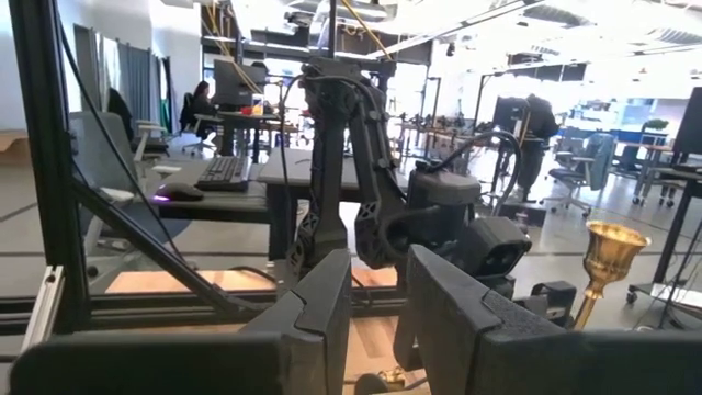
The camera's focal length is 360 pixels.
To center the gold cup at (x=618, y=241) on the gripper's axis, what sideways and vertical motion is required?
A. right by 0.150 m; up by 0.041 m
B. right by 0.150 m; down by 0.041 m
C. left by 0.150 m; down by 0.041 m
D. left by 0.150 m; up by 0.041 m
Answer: B
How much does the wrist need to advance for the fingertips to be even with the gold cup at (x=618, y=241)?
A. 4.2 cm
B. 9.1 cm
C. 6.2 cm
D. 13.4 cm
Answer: B
